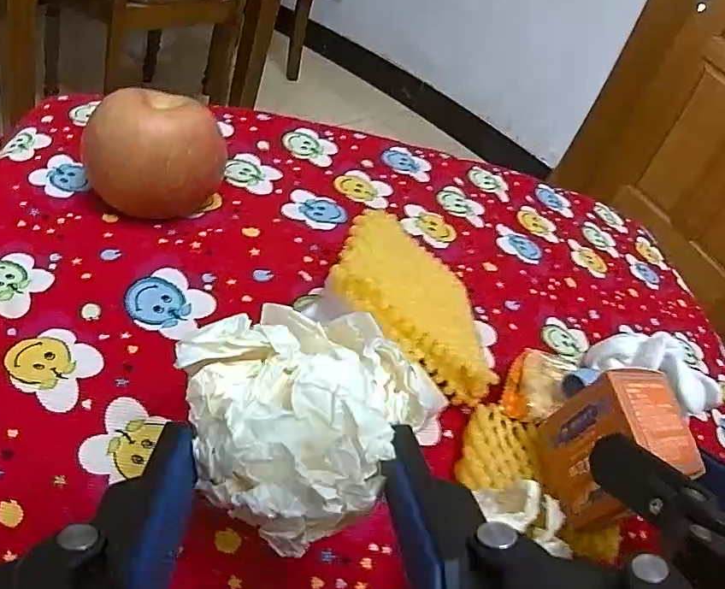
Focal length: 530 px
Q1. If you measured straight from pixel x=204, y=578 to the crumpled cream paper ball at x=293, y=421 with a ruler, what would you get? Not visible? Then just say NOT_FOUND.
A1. 8.6 centimeters.

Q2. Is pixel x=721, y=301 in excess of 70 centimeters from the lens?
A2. Yep.

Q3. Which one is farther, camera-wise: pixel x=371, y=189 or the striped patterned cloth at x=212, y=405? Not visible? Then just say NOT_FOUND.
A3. NOT_FOUND

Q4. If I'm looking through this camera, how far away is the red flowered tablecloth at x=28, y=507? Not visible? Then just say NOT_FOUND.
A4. 13.6 centimeters.

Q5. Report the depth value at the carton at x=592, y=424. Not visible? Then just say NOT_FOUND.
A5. 17.9 centimeters.

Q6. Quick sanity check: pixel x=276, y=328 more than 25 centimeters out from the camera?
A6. Nope.

